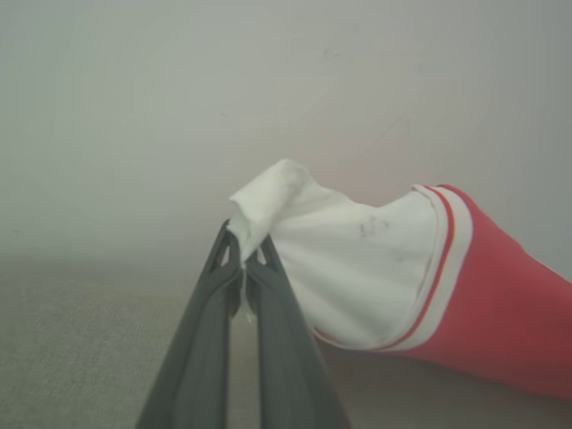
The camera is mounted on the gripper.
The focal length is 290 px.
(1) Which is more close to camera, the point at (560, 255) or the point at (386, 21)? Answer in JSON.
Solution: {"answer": "point at (386, 21)"}
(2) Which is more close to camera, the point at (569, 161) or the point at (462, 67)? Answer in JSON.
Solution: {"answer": "point at (462, 67)"}
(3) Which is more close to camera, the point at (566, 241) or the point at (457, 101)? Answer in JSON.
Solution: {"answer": "point at (457, 101)"}
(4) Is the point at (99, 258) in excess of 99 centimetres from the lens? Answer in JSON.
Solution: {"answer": false}
